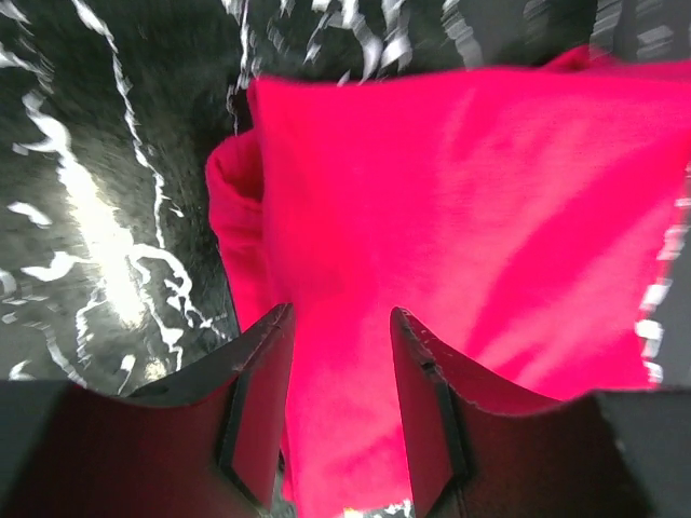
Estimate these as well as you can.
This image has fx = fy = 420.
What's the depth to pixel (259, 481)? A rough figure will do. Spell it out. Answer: ten centimetres
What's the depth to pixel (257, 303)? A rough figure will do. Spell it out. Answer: seventeen centimetres
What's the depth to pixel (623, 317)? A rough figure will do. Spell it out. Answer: twenty-three centimetres
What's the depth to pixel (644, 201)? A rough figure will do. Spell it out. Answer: twenty-one centimetres
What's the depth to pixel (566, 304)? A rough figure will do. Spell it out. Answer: twenty-one centimetres
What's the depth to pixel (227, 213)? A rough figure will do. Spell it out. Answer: sixteen centimetres
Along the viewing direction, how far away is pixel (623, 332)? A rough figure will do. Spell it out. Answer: twenty-three centimetres
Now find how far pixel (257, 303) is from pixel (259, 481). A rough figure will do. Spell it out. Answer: eight centimetres
